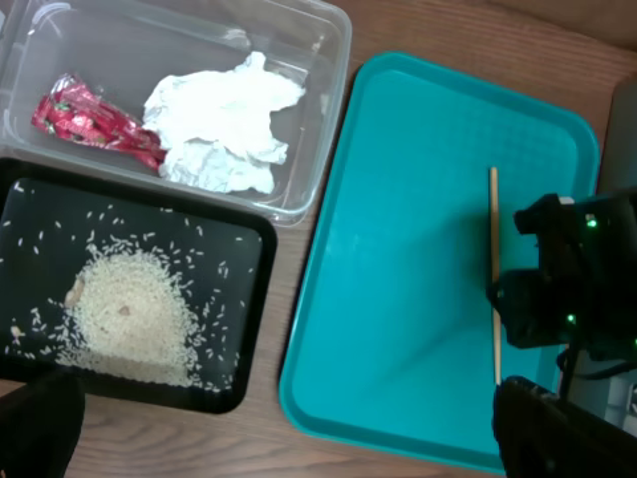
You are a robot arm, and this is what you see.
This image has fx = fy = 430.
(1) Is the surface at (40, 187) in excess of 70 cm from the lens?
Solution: Nope.
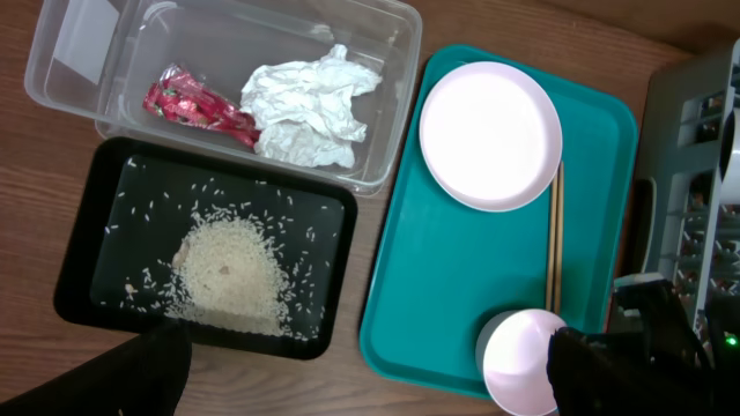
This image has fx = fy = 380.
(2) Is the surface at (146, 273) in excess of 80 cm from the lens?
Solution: Nope.
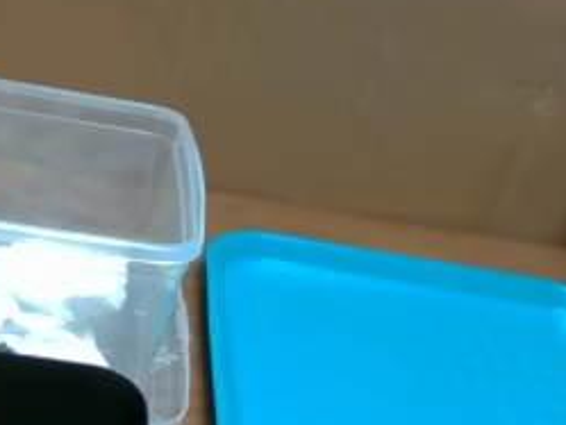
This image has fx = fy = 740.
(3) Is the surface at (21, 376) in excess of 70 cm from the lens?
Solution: Nope.
